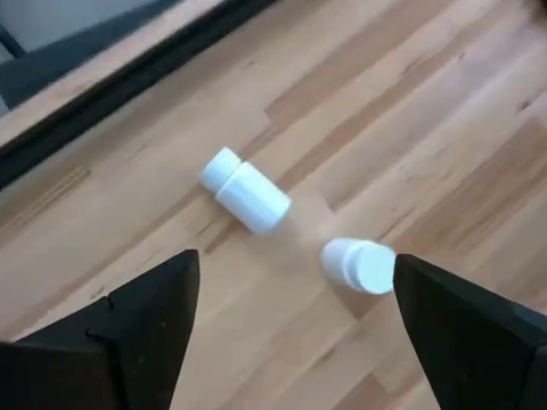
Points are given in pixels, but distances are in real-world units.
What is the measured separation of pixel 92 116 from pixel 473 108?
1.176ft

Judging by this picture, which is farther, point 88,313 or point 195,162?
point 195,162

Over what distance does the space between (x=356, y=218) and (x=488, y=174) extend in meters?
0.154

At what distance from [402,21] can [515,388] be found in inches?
14.90

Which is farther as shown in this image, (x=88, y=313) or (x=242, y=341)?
(x=242, y=341)

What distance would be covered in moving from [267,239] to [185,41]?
0.592ft

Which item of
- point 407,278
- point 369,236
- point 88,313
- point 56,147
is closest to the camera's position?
point 88,313

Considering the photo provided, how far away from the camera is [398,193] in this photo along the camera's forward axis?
354 millimetres

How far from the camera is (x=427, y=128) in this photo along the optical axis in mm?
365

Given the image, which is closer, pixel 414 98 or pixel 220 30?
pixel 220 30

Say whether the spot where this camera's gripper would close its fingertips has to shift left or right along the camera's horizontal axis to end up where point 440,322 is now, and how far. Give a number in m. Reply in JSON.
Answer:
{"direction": "right", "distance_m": 0.029}

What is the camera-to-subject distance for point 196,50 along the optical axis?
1.027ft

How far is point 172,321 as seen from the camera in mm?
84

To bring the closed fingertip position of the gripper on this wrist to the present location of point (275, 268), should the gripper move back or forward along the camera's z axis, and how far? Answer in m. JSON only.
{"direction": "forward", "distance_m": 0.215}

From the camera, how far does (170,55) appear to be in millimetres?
304

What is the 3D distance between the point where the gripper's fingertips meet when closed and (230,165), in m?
0.186

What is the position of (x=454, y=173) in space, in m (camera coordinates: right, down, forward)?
(0.180, -0.031, 0.369)

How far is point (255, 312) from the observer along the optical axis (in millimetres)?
318

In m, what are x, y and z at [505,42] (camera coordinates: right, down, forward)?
(0.245, -0.172, 0.390)

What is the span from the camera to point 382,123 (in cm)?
35.4

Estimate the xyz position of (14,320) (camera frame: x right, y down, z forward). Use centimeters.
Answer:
(-19.8, 8.9, 27.6)

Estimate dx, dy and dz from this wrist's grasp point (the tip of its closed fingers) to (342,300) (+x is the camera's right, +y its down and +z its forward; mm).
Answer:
(54, 67, 227)

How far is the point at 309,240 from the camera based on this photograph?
0.332 meters

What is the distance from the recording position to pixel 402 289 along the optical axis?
0.338ft

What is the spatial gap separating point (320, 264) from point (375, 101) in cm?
16.3

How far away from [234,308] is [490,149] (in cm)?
30.2

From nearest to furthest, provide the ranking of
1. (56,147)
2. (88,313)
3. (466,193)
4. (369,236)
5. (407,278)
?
(88,313), (407,278), (56,147), (369,236), (466,193)
